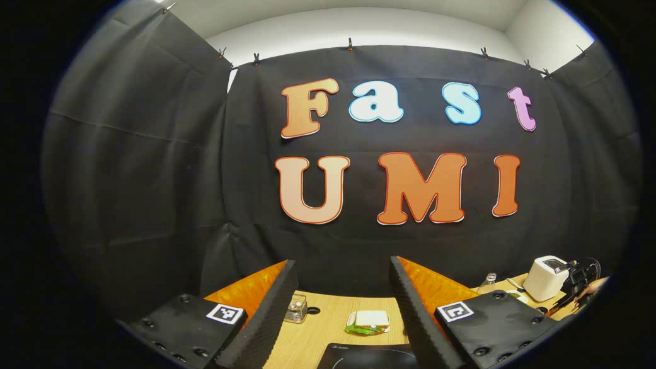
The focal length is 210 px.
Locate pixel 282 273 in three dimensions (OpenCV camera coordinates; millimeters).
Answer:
(-32, 70, 125)

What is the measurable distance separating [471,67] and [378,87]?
47.1cm

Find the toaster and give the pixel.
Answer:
(545,278)

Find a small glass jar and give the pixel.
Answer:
(295,308)

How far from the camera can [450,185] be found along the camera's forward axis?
1.984ft

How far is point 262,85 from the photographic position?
76.4 cm

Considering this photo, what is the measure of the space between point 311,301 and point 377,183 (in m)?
0.573

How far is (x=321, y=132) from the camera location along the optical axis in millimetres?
703

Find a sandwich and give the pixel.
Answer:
(368, 322)

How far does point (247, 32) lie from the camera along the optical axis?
1.374 meters

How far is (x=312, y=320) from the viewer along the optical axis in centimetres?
53.3

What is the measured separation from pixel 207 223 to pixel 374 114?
77.5 centimetres

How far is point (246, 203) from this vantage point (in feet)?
2.562

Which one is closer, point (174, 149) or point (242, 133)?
point (174, 149)

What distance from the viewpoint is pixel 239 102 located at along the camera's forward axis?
771 millimetres

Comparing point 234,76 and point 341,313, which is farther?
point 234,76

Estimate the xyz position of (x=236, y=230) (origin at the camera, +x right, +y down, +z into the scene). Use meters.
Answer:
(-0.387, 0.228, 0.774)

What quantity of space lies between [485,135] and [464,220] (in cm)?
37.1

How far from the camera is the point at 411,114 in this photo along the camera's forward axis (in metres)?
0.626
